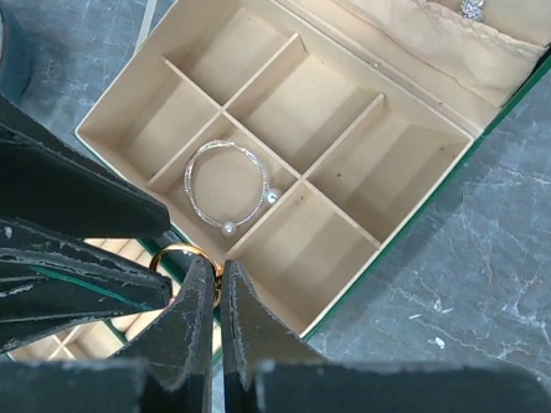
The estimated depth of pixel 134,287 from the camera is 13.6 centimetres.
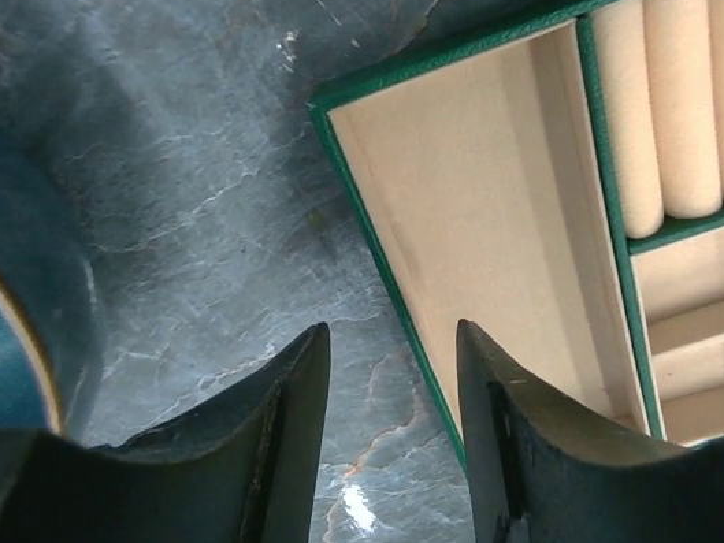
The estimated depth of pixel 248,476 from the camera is 6.8 centimetres.
